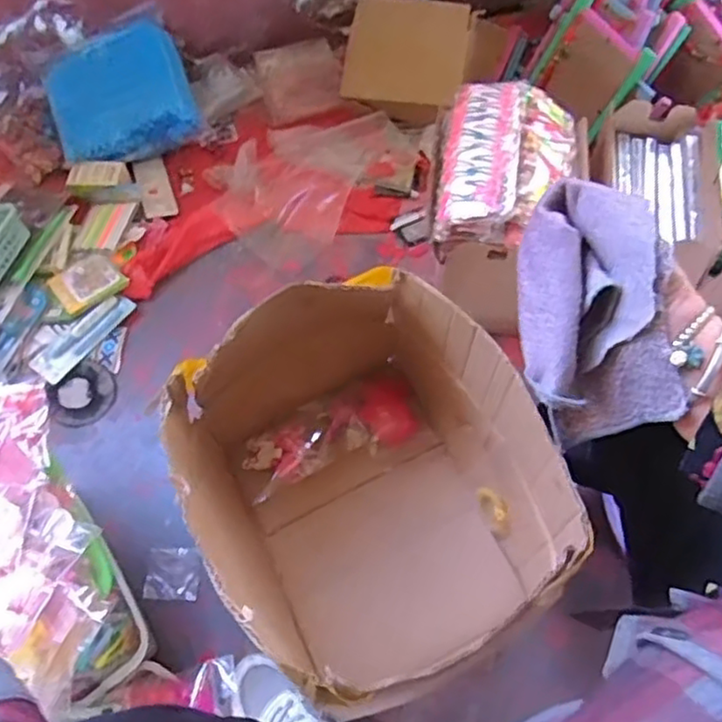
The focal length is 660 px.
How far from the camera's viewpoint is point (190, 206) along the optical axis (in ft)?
3.630

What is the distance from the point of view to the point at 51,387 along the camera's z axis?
0.929 metres

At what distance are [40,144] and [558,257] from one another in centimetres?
102.4

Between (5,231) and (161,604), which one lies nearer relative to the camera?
(161,604)

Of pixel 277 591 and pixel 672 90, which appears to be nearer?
pixel 277 591

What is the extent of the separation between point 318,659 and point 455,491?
262 millimetres

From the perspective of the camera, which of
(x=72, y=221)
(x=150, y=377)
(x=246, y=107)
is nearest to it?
(x=150, y=377)

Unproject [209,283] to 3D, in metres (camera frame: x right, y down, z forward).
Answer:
(-0.244, -0.125, 1.071)

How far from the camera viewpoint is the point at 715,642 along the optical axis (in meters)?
0.273

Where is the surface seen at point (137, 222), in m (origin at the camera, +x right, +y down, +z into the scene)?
(-0.358, -0.223, 1.071)

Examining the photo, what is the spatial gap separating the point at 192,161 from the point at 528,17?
70.9 centimetres

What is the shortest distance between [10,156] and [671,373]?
112.4 cm

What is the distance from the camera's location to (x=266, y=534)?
848 mm

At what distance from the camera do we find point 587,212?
0.405 meters

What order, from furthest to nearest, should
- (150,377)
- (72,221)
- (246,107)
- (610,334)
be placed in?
(246,107), (72,221), (150,377), (610,334)

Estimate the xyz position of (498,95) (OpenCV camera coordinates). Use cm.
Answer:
(17.7, -34.0, 83.7)

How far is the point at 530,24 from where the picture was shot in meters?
1.286

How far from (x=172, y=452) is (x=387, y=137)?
704 mm

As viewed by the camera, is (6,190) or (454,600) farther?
(6,190)

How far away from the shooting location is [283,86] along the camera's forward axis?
121.1 cm

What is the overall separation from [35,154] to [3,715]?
1042 millimetres

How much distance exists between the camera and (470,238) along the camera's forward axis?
793 mm

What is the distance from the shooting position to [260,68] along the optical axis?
1197 millimetres
